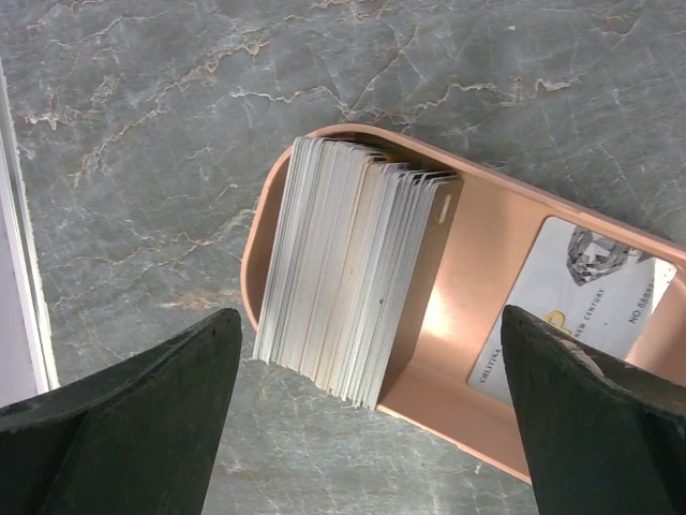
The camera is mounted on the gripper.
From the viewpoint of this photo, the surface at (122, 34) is 233mm away.
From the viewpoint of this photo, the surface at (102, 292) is 275mm away.
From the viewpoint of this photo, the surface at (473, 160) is 192mm away.
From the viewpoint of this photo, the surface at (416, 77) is 193mm away.
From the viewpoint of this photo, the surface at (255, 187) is 228mm away.
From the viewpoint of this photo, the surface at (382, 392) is 174mm away.
